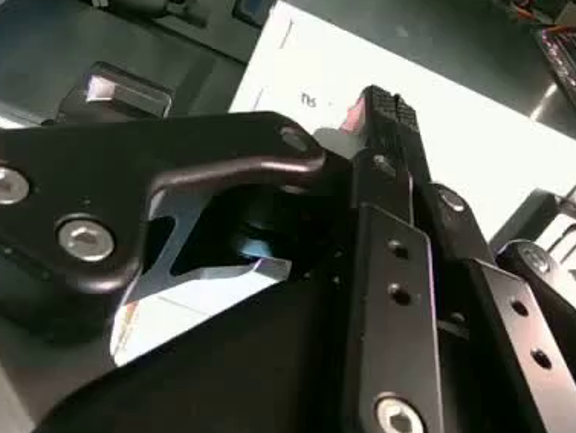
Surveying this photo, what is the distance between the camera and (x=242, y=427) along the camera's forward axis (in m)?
0.067

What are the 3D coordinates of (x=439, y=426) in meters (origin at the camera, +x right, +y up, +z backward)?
(0.017, -0.023, -0.066)

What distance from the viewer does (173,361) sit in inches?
2.85

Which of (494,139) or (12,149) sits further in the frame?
(494,139)

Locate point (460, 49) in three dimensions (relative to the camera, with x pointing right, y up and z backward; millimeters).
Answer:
(69, 67, -232)

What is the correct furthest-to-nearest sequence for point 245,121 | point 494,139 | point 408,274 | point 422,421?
point 494,139 > point 245,121 > point 408,274 > point 422,421

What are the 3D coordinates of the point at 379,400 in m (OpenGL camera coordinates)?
(0.010, -0.020, -0.066)

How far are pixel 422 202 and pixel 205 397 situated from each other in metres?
0.071

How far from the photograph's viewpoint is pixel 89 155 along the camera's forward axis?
90 millimetres

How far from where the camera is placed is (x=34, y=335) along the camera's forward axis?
0.246 ft

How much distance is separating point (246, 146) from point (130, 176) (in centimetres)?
2.6

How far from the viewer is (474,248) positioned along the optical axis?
0.369 ft

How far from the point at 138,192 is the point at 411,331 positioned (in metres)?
0.042

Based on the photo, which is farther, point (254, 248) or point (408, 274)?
point (254, 248)

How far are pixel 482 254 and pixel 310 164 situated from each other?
0.037 metres

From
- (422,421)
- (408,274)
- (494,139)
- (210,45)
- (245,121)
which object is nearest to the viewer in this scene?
(422,421)

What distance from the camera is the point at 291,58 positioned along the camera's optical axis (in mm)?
202

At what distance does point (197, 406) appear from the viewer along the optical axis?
6.8cm

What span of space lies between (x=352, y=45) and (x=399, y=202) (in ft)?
0.322

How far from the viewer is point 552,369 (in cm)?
8.1

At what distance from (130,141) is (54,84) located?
0.210 m

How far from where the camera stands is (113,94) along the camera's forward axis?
224mm

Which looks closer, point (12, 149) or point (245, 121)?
point (12, 149)
